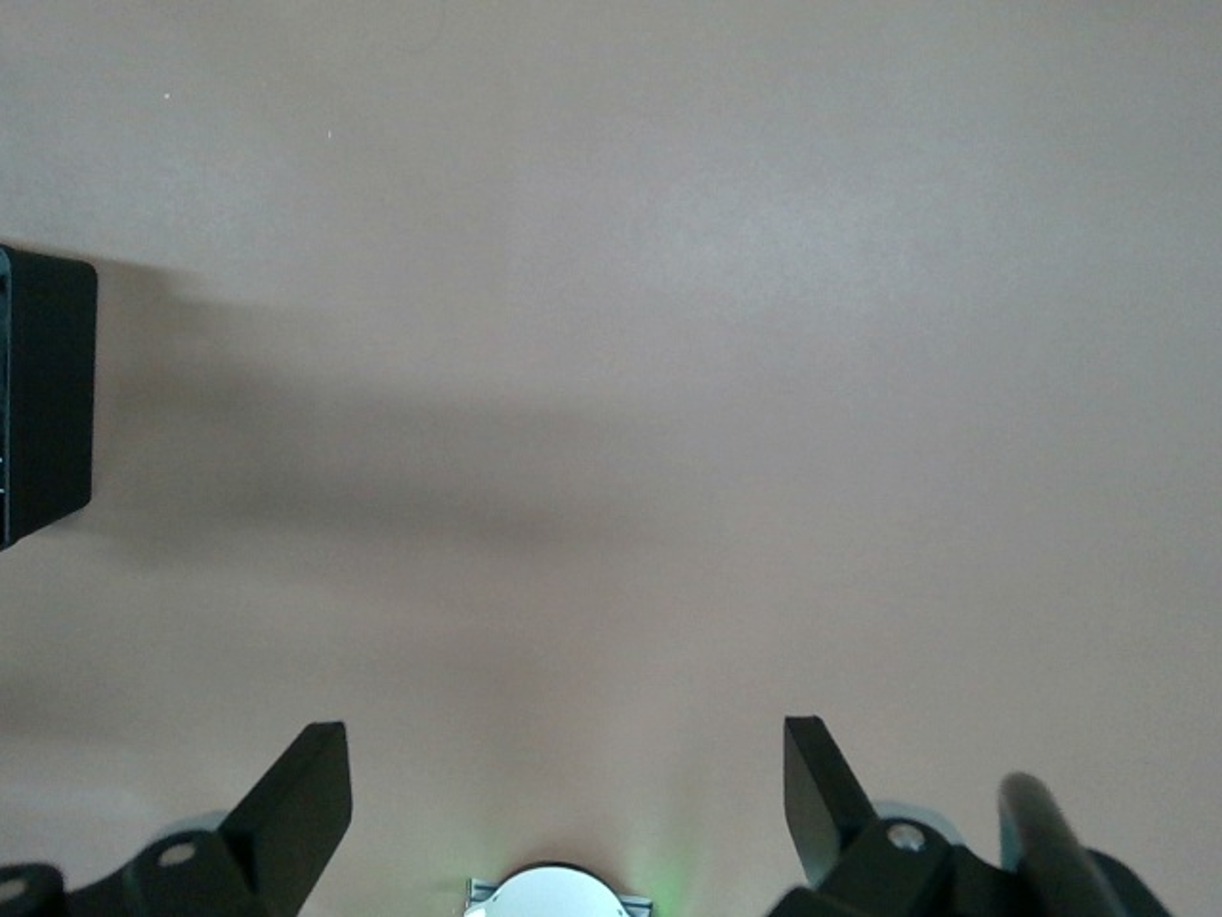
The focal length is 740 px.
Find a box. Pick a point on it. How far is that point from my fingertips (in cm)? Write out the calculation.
Where the fingertips would meet: pixel (567, 730), depth ~ 16.4 cm
Box: pixel (42, 392), depth ~ 58.9 cm
Forward = object depth - fingertip depth = 58.9 - 16.4 = 42.5 cm
Right of the fingertips ~ -45.0 cm
Down from the fingertips ~ -11.5 cm
Total distance = sqrt(forward**2 + right**2 + down**2) = sqrt(42.5**2 + (-45.0)**2 + (-11.5)**2) = 63.0 cm
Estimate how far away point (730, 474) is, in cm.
65.2
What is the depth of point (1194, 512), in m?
0.641
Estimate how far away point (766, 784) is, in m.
0.714
